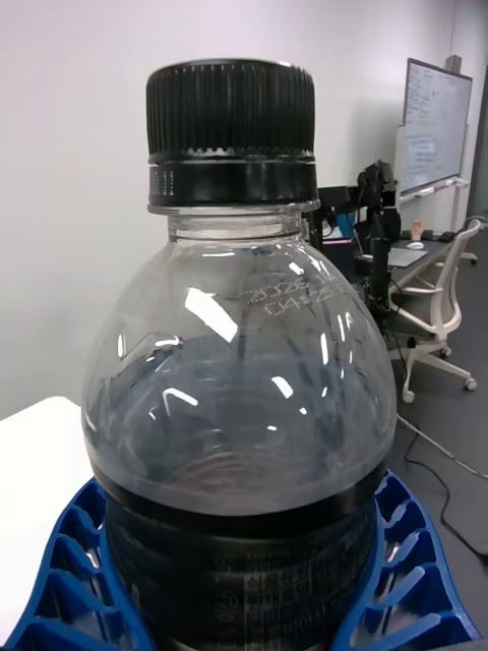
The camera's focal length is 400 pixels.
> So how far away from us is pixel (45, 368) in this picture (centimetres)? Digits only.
154.7
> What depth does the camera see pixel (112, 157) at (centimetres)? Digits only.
155.7
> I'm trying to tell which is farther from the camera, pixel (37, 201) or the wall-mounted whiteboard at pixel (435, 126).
wall-mounted whiteboard at pixel (435, 126)
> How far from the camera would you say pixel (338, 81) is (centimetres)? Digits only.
261.1
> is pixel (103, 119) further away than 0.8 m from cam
yes
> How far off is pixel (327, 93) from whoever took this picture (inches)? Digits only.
100.7
